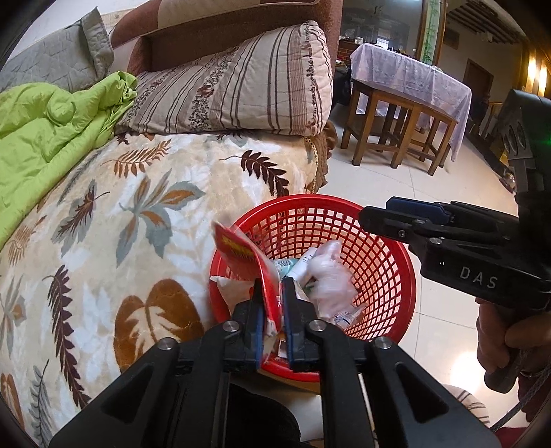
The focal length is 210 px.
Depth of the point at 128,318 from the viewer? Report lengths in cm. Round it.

17

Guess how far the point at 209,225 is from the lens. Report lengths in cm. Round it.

26

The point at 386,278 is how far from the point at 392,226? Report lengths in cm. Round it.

14

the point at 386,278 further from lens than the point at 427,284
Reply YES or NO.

NO

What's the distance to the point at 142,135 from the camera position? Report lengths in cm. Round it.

43

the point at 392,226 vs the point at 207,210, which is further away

point at 207,210

